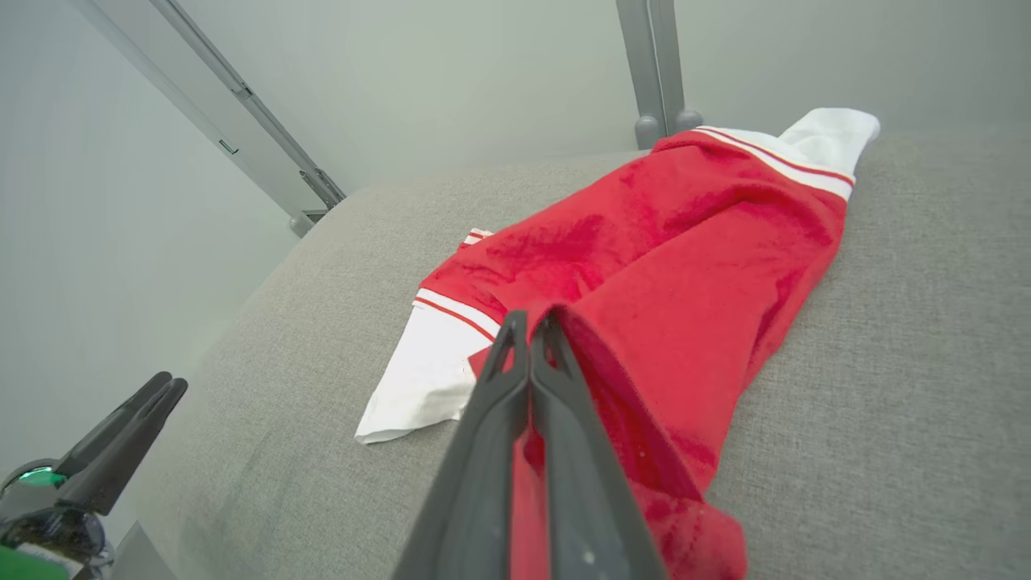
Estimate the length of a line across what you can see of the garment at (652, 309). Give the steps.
Physical size ≈ 23.0 cm
Opposite edges: (458, 251), (777, 347)
Size in the image = √((777 - 458)² + (347 - 251)²) = 333 px
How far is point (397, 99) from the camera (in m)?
0.840
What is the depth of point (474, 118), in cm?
79.6
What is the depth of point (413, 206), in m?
0.486
